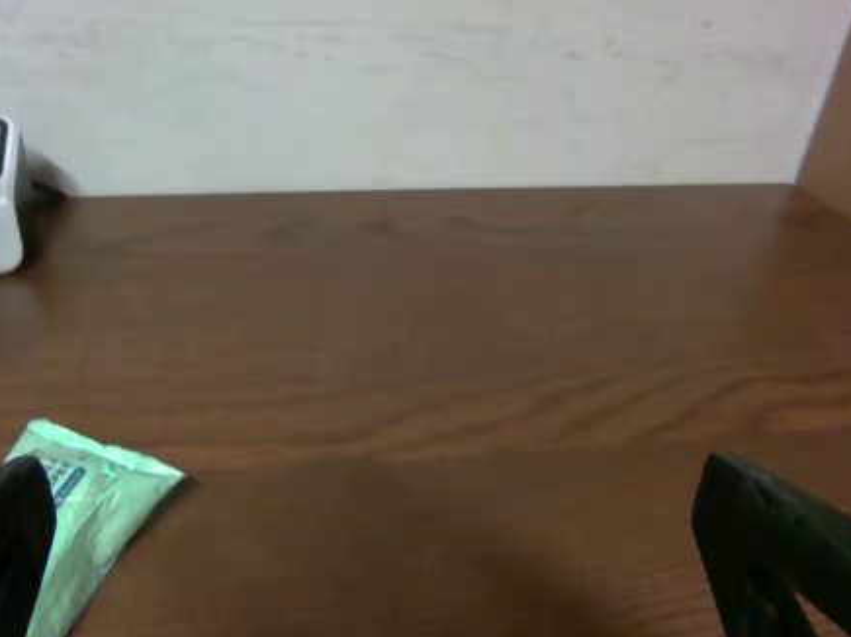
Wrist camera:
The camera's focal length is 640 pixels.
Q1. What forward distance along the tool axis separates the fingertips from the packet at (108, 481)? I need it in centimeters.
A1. 13.9 centimetres.

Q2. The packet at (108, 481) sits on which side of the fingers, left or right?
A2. Left.

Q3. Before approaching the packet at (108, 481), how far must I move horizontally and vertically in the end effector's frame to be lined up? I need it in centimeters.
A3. 11.1 centimetres left, 11.8 centimetres down.

